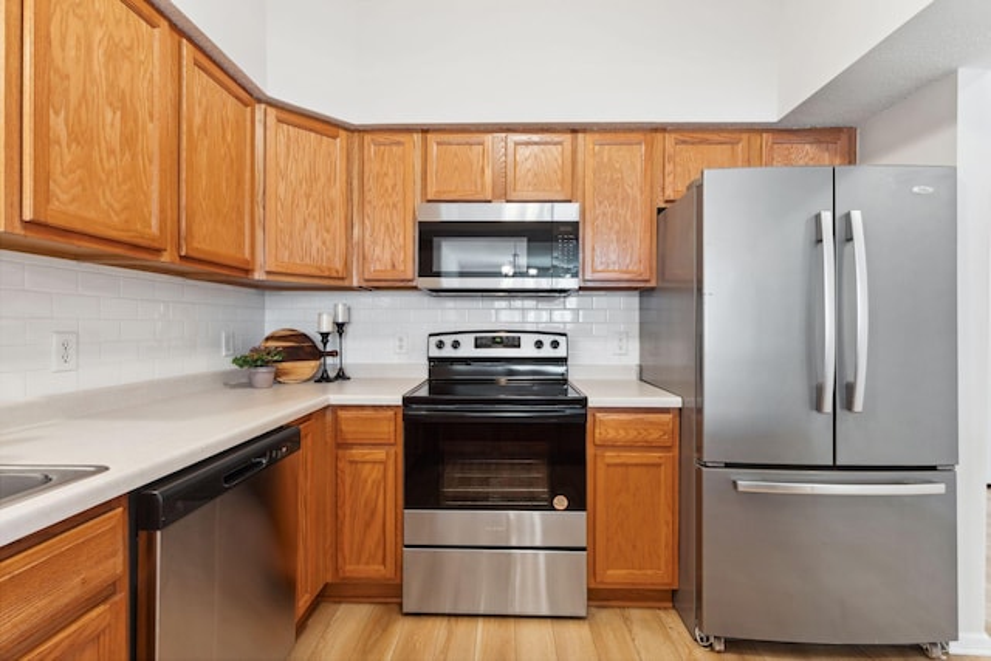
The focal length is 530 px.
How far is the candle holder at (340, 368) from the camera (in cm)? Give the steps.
Opposite edges: (342, 323), (341, 380)
True span: about 29.9 cm
Span in pixels = sqrt((342 - 341)^2 + (380 - 323)^2) = 57 px
Distance from the camera = focal length * true span / span in pixels = 530 * 29.9 / 57 = 278.0 cm
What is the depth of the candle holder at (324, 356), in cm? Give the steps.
Opposite edges: (328, 332), (323, 383)
True span: about 25.8 cm
Span in pixels = sqrt((328 - 323)^2 + (383 - 332)^2) = 51 px
Distance from the camera = focal length * true span / span in pixels = 530 * 25.8 / 51 = 268.1 cm
